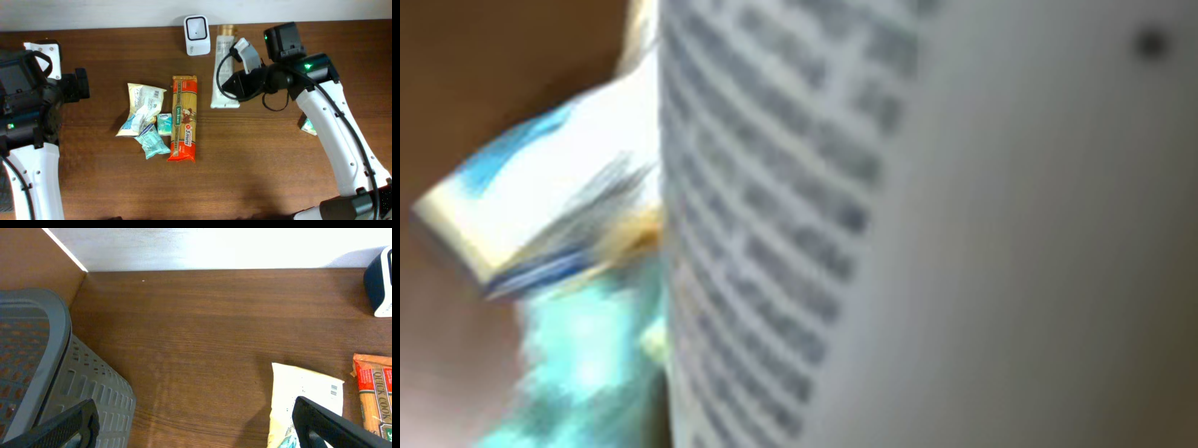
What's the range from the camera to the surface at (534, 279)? 40.8 cm
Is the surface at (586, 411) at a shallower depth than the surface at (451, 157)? Yes
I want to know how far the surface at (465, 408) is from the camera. 47.3 cm
